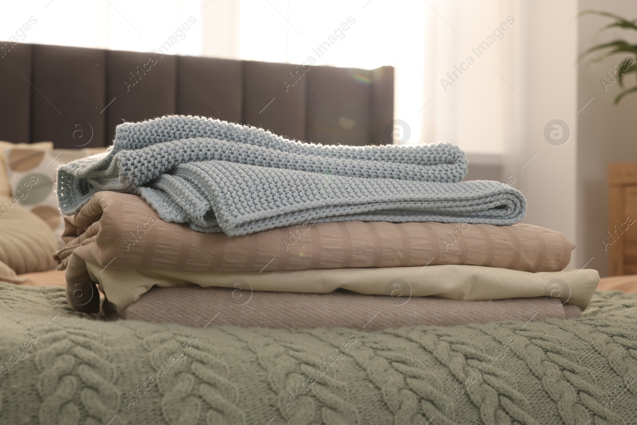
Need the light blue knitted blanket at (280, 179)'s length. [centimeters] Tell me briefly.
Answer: 39.7 cm or so.
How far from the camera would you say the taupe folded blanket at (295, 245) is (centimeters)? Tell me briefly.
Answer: About 53.4 cm from the camera.
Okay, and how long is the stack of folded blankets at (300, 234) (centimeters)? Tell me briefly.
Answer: 45.0 cm, roughly.
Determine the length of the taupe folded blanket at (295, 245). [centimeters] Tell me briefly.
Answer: I'd say 41.2 cm.
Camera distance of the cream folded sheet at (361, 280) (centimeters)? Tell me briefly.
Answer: About 54.9 cm.
